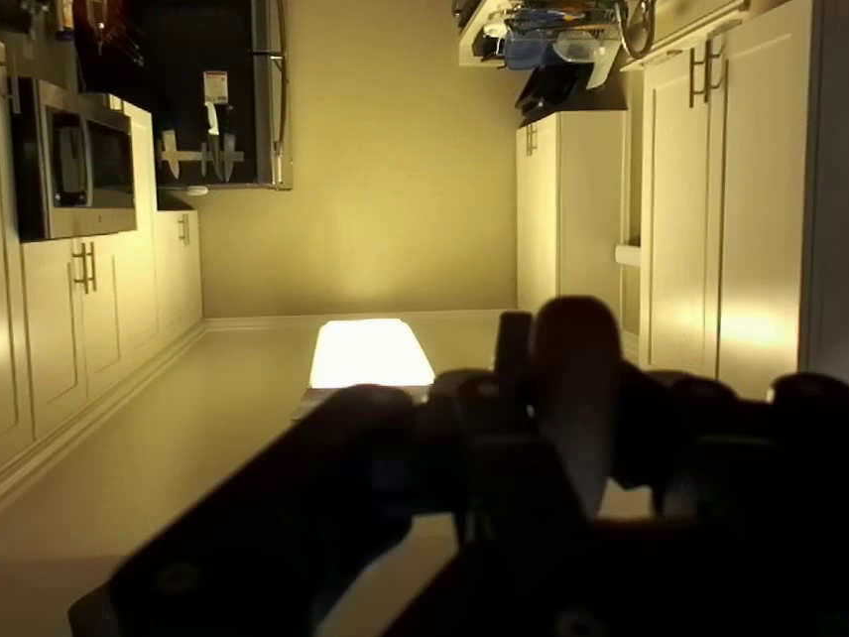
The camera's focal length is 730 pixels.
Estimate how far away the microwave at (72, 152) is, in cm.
201.3
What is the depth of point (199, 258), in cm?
388.5
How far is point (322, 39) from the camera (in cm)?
382.4
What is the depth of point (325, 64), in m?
3.847
